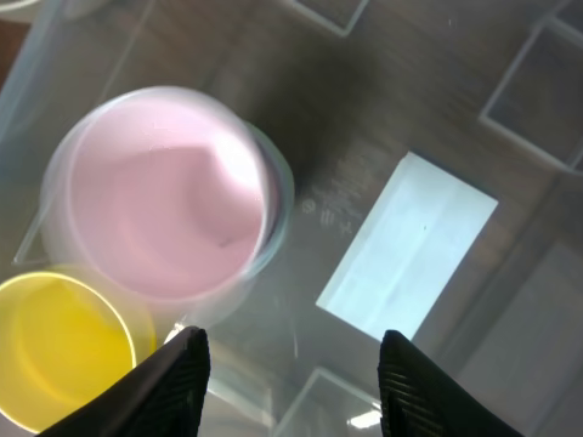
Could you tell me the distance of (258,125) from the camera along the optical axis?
10.52 inches

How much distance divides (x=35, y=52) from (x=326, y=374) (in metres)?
0.305

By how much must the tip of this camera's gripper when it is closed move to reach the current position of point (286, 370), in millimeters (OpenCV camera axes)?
(-3, 77, 193)

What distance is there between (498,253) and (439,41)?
147 mm

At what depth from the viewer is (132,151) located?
0.152 meters

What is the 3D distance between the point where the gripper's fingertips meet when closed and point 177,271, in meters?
0.084

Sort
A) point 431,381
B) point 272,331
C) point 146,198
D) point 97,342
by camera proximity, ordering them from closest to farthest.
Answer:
point 431,381
point 146,198
point 97,342
point 272,331

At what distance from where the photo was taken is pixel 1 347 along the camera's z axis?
18.6cm

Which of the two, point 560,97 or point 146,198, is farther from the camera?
point 560,97

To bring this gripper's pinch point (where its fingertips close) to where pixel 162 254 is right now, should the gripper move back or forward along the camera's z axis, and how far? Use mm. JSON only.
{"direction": "forward", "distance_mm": 68}

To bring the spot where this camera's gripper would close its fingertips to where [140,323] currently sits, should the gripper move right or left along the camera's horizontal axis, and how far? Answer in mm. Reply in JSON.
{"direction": "left", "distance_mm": 70}

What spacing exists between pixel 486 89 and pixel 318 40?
114mm

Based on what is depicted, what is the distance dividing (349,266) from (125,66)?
0.676 feet

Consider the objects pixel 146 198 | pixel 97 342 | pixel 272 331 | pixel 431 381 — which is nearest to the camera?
pixel 431 381

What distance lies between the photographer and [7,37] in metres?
0.268

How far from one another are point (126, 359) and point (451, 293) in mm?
215

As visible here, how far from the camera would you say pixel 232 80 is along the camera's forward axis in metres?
0.264

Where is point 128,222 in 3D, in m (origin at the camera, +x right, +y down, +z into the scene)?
(-0.065, 0.002, 0.157)

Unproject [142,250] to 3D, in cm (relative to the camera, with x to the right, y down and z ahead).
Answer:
(-6.0, 1.3, 15.9)

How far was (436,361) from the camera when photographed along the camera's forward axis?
0.282m

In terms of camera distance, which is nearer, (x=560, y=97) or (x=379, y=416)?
(x=560, y=97)

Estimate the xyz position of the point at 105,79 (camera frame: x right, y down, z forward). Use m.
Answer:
(-0.129, -0.096, 0.269)

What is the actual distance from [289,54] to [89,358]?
0.738ft

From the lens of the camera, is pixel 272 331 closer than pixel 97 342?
No

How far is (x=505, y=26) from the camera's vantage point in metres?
0.251

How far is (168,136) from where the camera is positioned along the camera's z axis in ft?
0.501

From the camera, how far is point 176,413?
0.076 m
